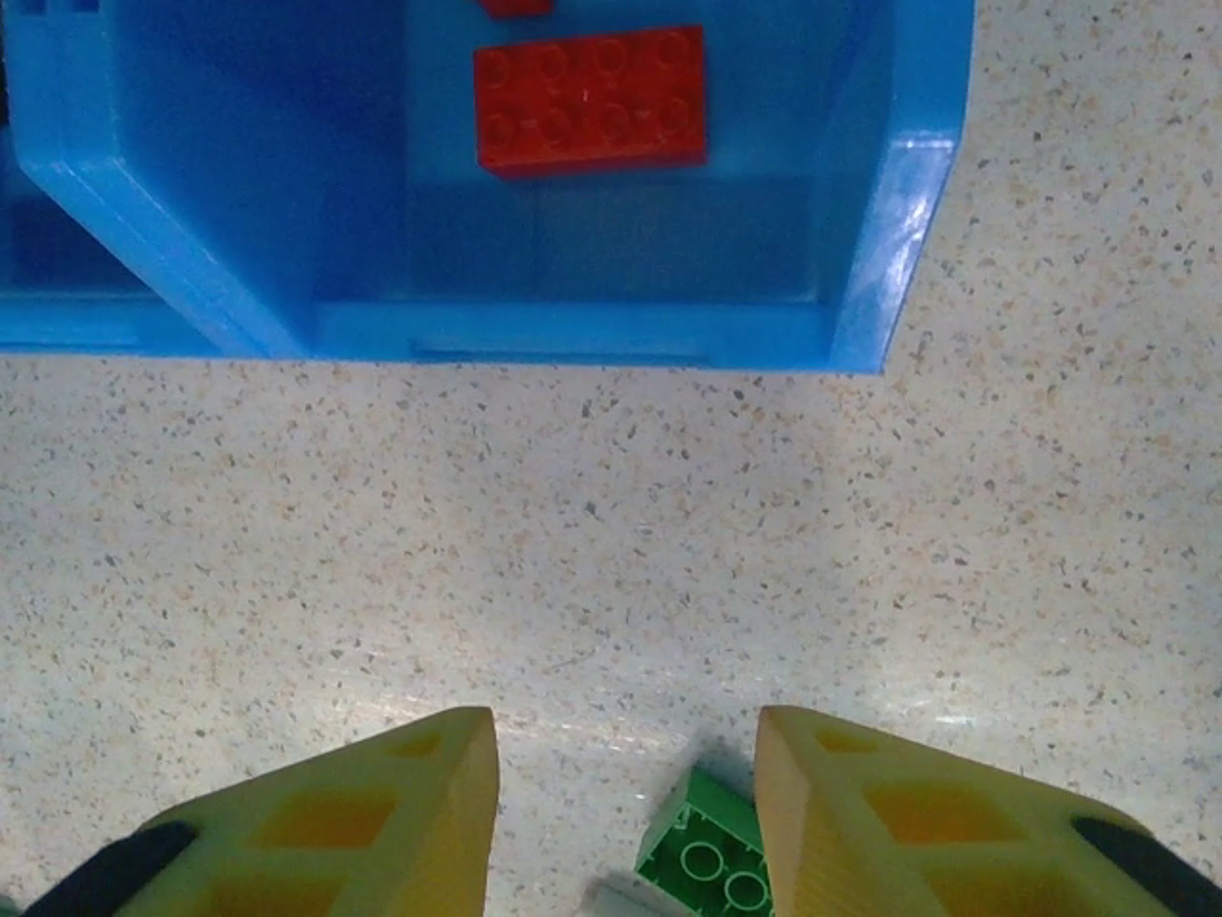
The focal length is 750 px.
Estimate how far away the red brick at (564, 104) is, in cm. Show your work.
Physical size: about 6.2 cm
Endpoints: (476, 111), (702, 94)
Apparent size = sqrt((702 - 476)^2 + (111 - 94)^2) = 227 px
Depth = focal length * physical size / apparent size = 750 * 6.2 / 227 = 20.5 cm
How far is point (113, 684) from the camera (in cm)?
29.0
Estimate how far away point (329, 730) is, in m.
0.274
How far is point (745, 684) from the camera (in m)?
0.241
